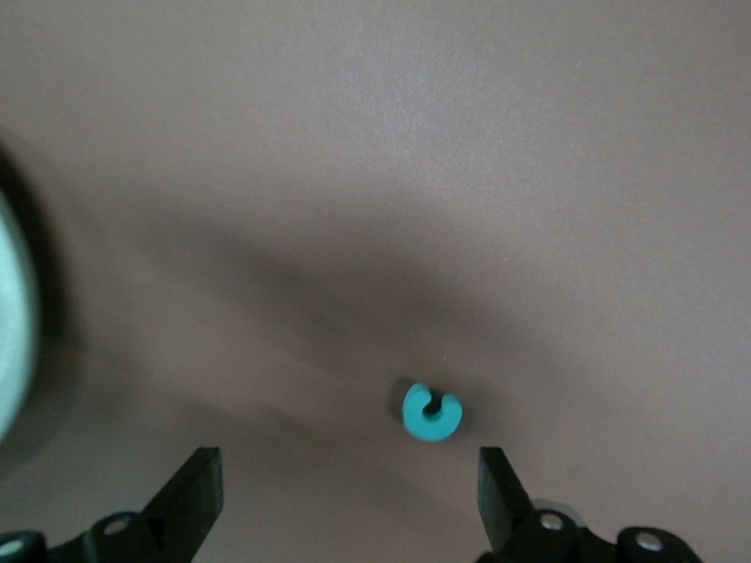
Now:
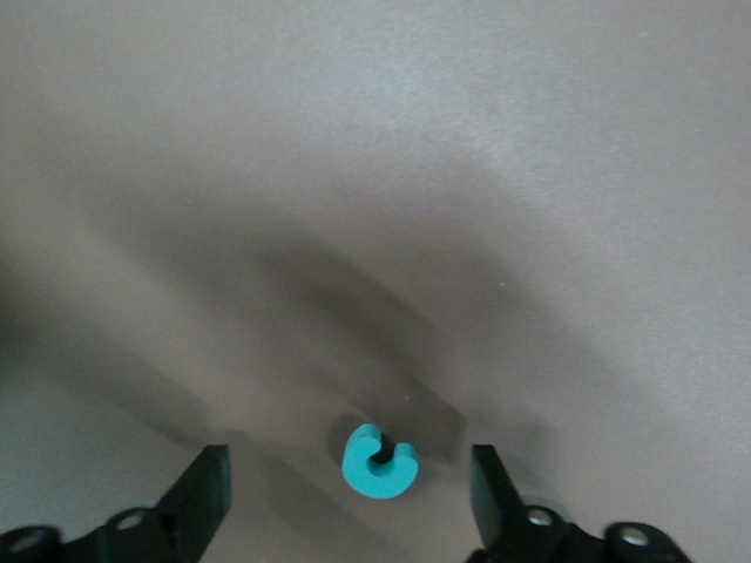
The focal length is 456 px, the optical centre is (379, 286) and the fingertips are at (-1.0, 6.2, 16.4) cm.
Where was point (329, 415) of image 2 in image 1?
[386, 379]
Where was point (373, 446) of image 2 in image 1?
[425, 400]
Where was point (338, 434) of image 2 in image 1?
[397, 393]
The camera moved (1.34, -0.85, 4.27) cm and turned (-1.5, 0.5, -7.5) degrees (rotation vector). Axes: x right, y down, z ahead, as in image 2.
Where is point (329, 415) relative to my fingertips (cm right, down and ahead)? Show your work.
In image 1: (386, 379)
Lens distortion: small
Without the rotation = (386, 379) rotated by (1.5, -0.5, 7.5) degrees = (371, 367)
Parallax in y = 367 - 415 = -48 px
Pixels from centre = 367 - 286 = 81 px
Depth = (focal length * move down - pixels from centre * move ahead) / parallax = (456 * (-0.85) - 81 * 4.27) / (-48) = (-387.6 - 345.87) / (-48) = -733.47 / (-48) = 15.3 cm
Right of the camera = (x - centre x) * depth / focal length = (329 - 379) * 15.3 / 456 = -1.7 cm
Down from the camera = (y - centre y) * depth / focal length = (415 - 286) * 15.3 / 456 = 4.3 cm
Offset = (right, down, depth) - fingertips = (-1.7, 4.3, 15.3) - (-1.0, 6.2, 16.4) = (-0.7, -1.9, -1.1) cm
If I closed now, would that point be between the fingertips? no
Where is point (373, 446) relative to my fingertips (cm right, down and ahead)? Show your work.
In image 1: (425, 400)
Lens distortion: small
Without the rotation = (425, 400) rotated by (1.5, -0.5, 7.5) degrees = (406, 392)
Parallax in y = 392 - 446 = -54 px
Pixels from centre = 392 - 286 = 106 px
Depth = (focal length * move down - pixels from centre * move ahead) / parallax = (456 * (-0.85) - 106 * 4.27) / (-54) = (-387.6 - 452.62) / (-54) = -840.22 / (-54) = 15.6 cm
Right of the camera = (x - centre x) * depth / focal length = (373 - 379) * 15.6 / 456 = -0.2 cm
Down from the camera = (y - centre y) * depth / focal length = (446 - 286) * 15.6 / 456 = 5.5 cm
Offset = (right, down, depth) - fingertips = (-0.2, 5.5, 15.6) - (-1.0, 6.2, 16.4) = (0.8, -0.7, -0.8) cm
If I closed now, would that point be between the fingertips? yes
